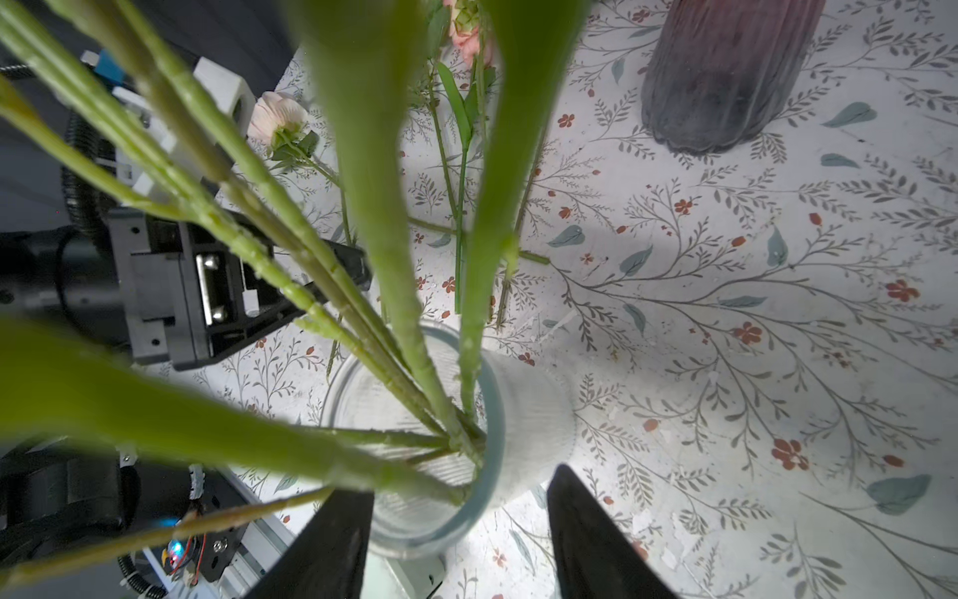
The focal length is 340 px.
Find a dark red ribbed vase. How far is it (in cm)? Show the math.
Position in the image: (726, 78)
Endpoints: (658, 41), (791, 90)
Apparent span = sqrt((791 - 658)^2 + (90 - 41)^2) = 142 px
True span: about 9.9 cm
Depth = focal length * true span / apparent span = 340 * 9.9 / 142 = 23.7 cm
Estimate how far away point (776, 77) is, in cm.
22.9
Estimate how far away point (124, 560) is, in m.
0.377
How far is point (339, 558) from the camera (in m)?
0.064
